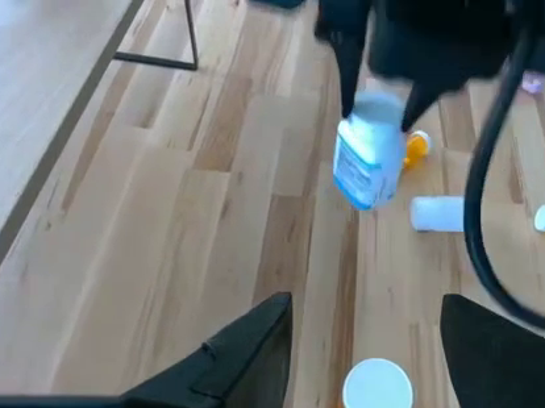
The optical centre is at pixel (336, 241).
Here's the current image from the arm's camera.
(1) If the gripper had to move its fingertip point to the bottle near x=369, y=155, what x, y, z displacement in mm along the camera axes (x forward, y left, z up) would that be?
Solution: 202, -14, 81
